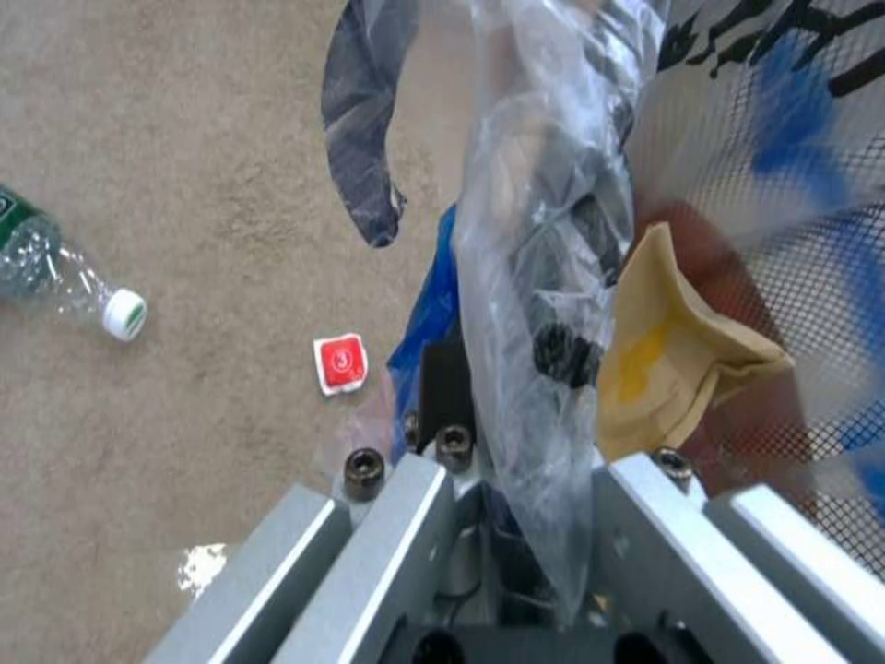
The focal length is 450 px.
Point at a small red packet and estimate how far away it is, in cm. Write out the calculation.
Position in the image: (339, 356)
Opposite edges: (316, 368), (367, 359)
Size in pixels = √((367 - 316)² + (368 - 359)²) = 52 px
Physical size ≈ 4.9 cm
Depth = focal length · physical size / size in pixels = 450 · 4.9 / 52 = 42.4 cm
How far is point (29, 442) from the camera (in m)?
0.361
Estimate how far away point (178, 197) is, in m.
0.462
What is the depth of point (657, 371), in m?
0.183
